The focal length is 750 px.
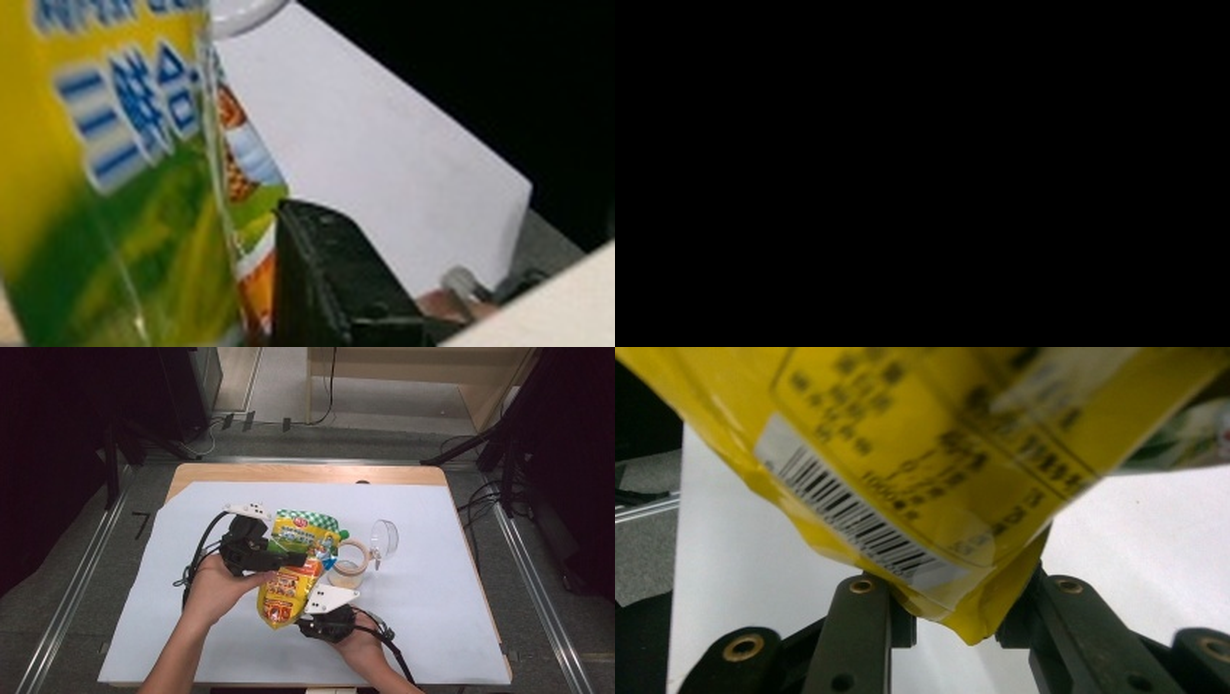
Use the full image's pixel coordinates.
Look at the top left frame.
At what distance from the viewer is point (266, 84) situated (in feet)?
1.465

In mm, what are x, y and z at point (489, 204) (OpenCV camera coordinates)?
(110, 21, 496)

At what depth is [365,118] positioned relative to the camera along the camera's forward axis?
0.480 m

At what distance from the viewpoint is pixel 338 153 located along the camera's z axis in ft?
1.462

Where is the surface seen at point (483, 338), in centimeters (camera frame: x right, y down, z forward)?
(3.0, 2.9, 13.7)

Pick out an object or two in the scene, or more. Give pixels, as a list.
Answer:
- bag [115,153]

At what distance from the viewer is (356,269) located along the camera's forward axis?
89 millimetres

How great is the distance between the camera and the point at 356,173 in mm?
443

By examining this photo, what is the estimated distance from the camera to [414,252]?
430 mm

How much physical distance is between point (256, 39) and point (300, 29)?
0.043 meters

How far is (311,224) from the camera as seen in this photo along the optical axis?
0.101 m

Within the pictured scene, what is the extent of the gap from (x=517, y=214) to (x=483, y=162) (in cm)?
4.0

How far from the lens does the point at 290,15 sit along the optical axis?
0.502 metres
